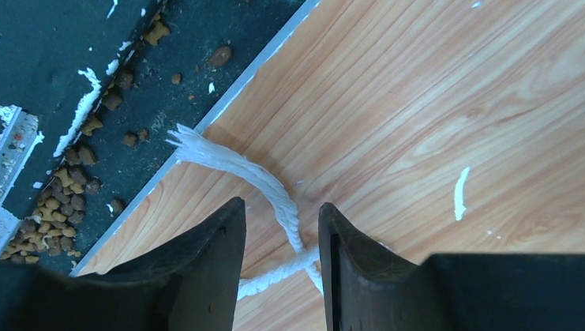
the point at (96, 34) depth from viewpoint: 0.111 meters
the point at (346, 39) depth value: 0.115 meters
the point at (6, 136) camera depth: 0.132 meters
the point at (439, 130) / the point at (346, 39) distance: 0.055 meters
